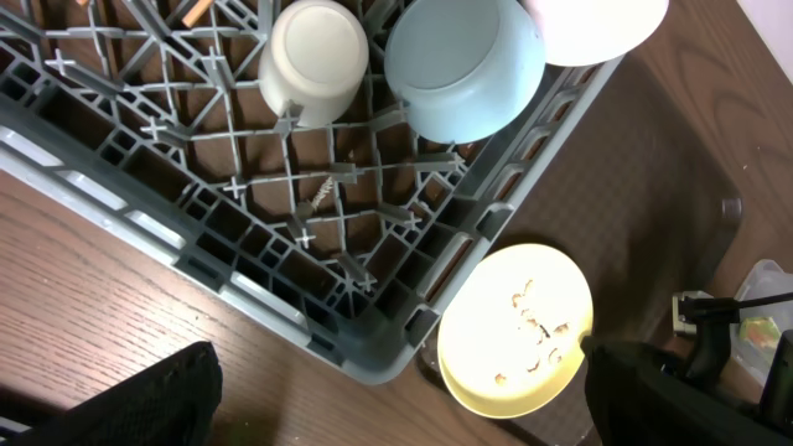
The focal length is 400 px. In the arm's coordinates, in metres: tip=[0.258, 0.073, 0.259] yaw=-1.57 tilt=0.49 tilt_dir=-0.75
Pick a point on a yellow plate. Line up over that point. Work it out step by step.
Yellow plate: pixel (486, 347)
Where the gripper would land: (296, 235)
Offset right in the picture ≈ 0.194 m
Offset up in the picture ≈ -0.128 m
Picture right, in the arm's axes = (cos(yaw), sin(yaw)) = (cos(-1.57), sin(-1.57)) = (0.001, -1.000)
Picture up, in the arm's axes = (-sin(yaw), cos(yaw)) = (1.000, 0.001)
Move = offset right * picture right + offset up * picture up = 0.194 * (0.001, -1.000) + (-0.128) * (1.000, 0.001) = (-0.128, -0.194) m
Target = tip + move = (0.258, 0.073) + (-0.128, -0.194) = (0.130, -0.121) m
Length of the move = sqrt((-0.128)^2 + (-0.194)^2) = 0.232 m
Lined up already (within 0.02 m)? 0.232 >= 0.02, so no
